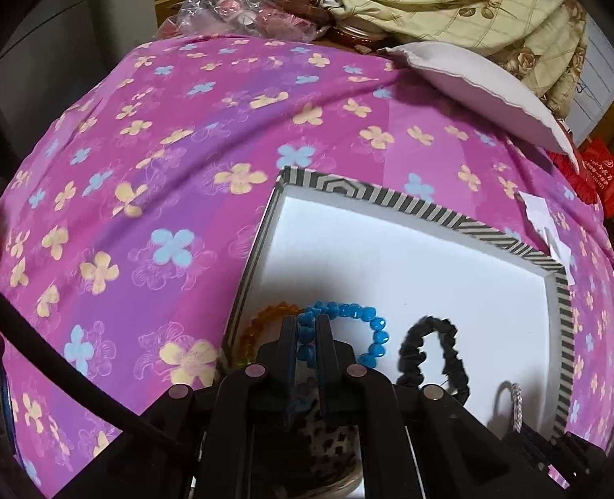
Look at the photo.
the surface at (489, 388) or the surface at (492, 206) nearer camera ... the surface at (489, 388)
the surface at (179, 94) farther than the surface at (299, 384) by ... 13.7 cm
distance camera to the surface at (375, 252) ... 18.7 cm
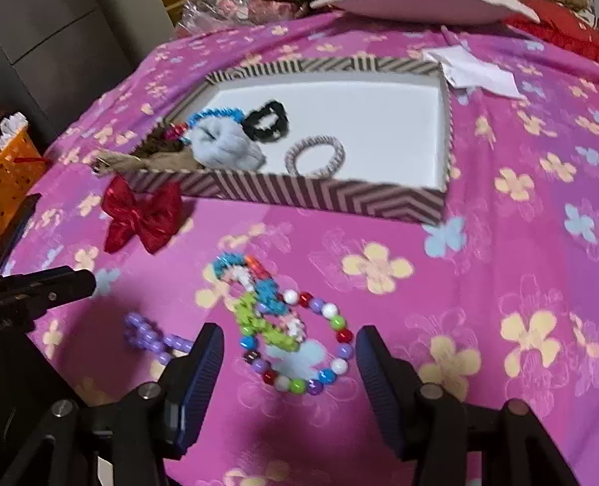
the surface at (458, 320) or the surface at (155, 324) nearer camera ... the surface at (458, 320)
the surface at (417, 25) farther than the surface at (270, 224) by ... 24.5 cm
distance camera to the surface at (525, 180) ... 21.4 cm
